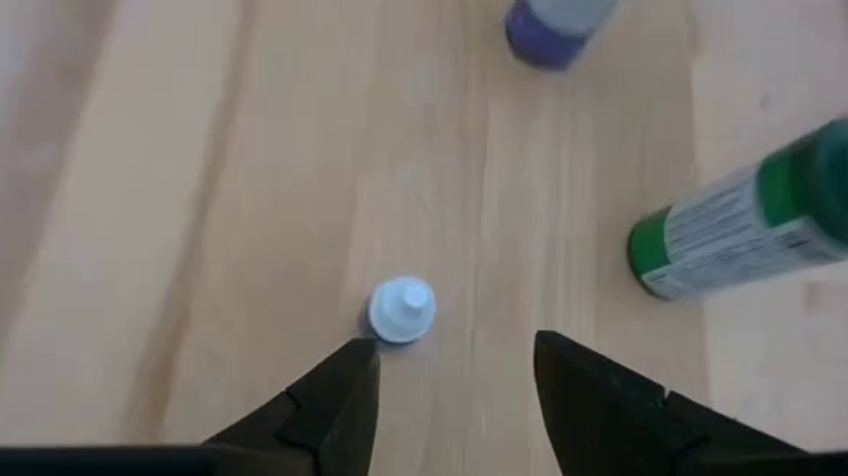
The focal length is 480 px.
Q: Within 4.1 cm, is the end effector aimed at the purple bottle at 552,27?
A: No.
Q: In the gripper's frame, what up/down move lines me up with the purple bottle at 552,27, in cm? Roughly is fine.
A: Up 8 cm.
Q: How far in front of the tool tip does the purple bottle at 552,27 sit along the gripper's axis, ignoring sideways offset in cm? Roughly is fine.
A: ~11 cm.
